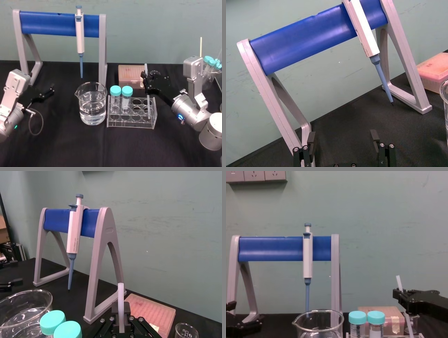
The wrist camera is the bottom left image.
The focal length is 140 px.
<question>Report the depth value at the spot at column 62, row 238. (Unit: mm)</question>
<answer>1057 millimeters</answer>
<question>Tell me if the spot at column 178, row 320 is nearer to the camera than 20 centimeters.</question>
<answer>no</answer>
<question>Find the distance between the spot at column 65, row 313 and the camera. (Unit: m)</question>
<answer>0.372 meters</answer>
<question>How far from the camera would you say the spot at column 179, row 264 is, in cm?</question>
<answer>61.9 centimeters</answer>
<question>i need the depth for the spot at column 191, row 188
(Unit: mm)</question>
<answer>516 millimeters</answer>
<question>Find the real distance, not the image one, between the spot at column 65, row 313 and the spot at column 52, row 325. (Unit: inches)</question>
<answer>8.1 inches</answer>
